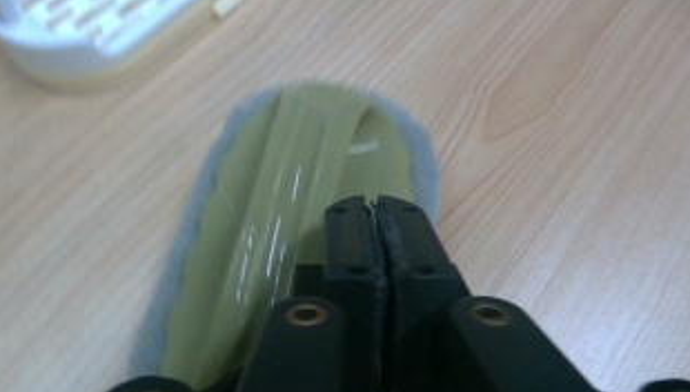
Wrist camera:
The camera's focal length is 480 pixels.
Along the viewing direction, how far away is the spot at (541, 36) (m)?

I'd estimate 0.226m.

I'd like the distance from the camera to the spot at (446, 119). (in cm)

20.1cm.

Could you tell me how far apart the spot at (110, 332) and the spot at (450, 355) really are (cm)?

12.5cm or so.

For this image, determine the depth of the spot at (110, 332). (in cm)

15.3cm or so.

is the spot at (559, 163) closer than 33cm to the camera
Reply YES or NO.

YES

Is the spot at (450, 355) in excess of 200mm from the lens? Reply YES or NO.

NO

